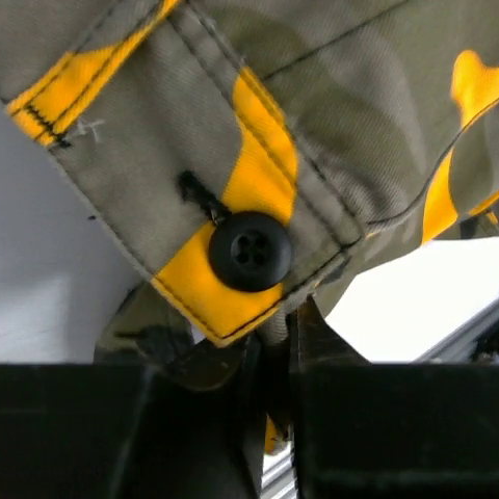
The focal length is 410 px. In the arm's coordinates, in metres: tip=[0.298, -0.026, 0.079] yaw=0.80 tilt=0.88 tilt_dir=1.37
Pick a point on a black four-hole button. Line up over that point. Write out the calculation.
Black four-hole button: at (251, 250)
Going straight down, the gripper lands at: (187, 245)
Offset right in the image ≈ -0.038 m (as if seen from straight overhead; perspective puts the point's pixel right of the landing spot)
Offset up in the image ≈ 0.044 m
Image right, in the arm's axes = (cos(yaw), sin(yaw)) = (cos(0.80), sin(0.80)) = (0.697, 0.717)
Image up, in the arm's axes = (-sin(yaw), cos(yaw)) = (-0.717, 0.697)
Move = offset right × image right + offset up × image up = -0.038 × (0.697, 0.717) + 0.044 × (-0.717, 0.697) = (-0.058, 0.003) m
Goal = tip + move = (0.298, -0.026) + (-0.058, 0.003) = (0.240, -0.023) m
Distance to move = √((-0.058)² + 0.003²) = 0.058 m
Lined up before moving (within 0.02 m)? 0.058 ≥ 0.02, so no
